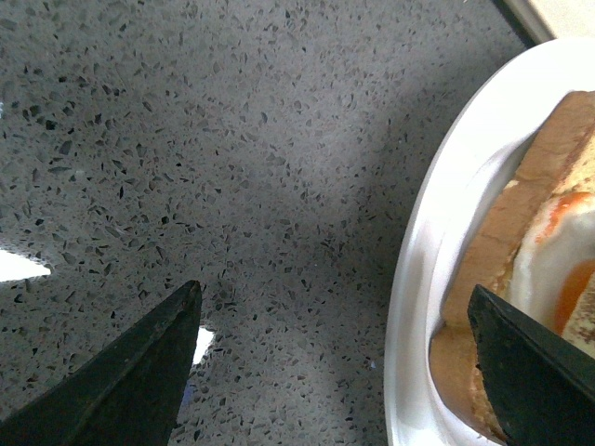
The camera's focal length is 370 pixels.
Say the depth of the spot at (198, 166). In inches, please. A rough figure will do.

4 in

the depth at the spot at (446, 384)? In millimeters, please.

141 mm

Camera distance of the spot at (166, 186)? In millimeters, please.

101 mm

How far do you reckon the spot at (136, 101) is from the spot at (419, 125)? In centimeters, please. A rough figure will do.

10 cm

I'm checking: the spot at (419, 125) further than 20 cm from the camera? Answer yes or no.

no

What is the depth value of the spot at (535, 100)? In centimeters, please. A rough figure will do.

14 cm

